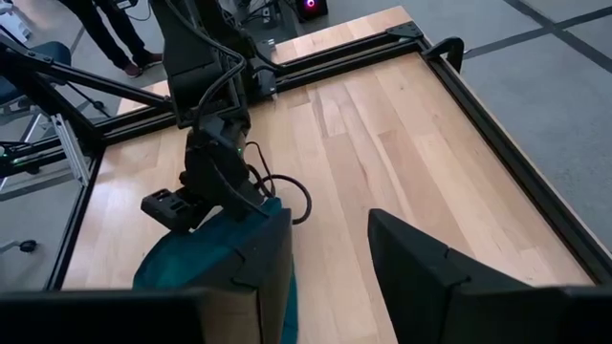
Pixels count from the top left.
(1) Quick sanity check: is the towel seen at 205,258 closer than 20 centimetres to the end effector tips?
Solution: no
